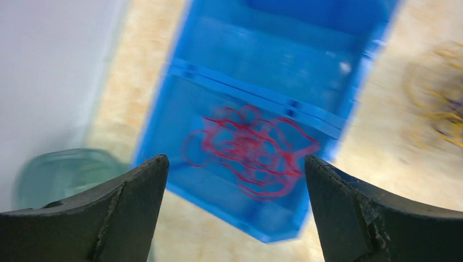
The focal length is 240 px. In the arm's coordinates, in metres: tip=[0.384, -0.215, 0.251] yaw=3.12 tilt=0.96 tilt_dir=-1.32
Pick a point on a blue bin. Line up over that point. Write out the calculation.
Blue bin: pixel (274, 54)
Where the gripper would land: (288, 149)
Gap right in the picture: about -0.021 m
Gap up in the picture: about 0.151 m
Picture right, in the arm's axes = (cos(yaw), sin(yaw)) = (cos(3.12), sin(3.12)) = (-1.000, 0.022)
Picture up, in the arm's axes = (-sin(yaw), cos(yaw)) = (-0.022, -1.000)
Move = gap right * picture right + gap up * picture up = -0.021 * (-1.000, 0.022) + 0.151 * (-0.022, -1.000) = (0.018, -0.151) m
Target = tip + move = (0.384, -0.215) + (0.018, -0.151) = (0.402, -0.366) m
Distance to move = sqrt(0.018^2 + (-0.151)^2) = 0.152 m
Already lined up (within 0.02 m)? 0.152 >= 0.02, so no
